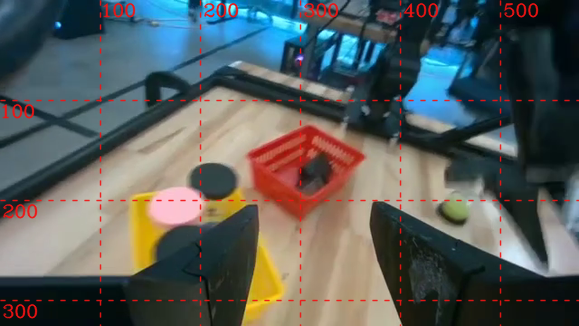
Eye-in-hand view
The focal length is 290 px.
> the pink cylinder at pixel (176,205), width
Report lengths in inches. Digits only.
1.7
